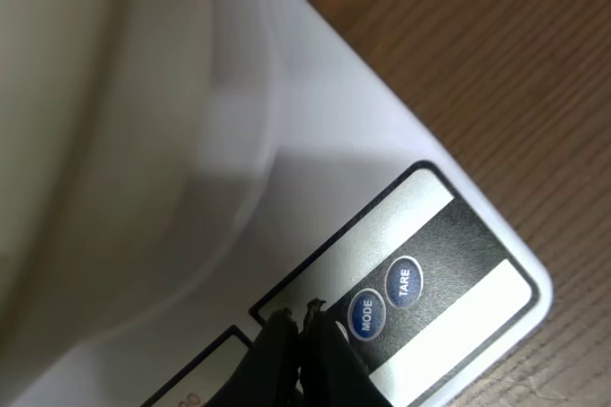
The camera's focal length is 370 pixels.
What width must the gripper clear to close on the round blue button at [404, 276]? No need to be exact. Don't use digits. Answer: eleven millimetres
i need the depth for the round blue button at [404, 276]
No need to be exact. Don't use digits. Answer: one hundred seven millimetres
